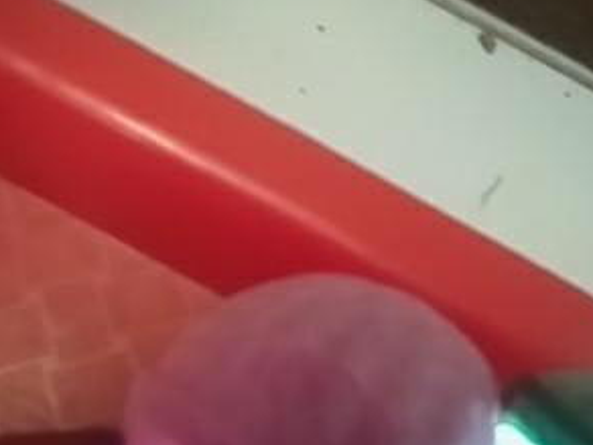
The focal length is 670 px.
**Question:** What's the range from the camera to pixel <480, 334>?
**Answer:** Maybe 7.3 centimeters.

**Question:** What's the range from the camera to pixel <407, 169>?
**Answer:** Maybe 10.0 centimeters.

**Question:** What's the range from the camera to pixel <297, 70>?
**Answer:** Maybe 10.2 centimeters.

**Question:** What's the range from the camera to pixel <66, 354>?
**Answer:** Maybe 7.9 centimeters.

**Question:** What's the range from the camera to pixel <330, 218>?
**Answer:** Maybe 7.3 centimeters.

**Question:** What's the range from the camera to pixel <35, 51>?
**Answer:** Maybe 7.2 centimeters.

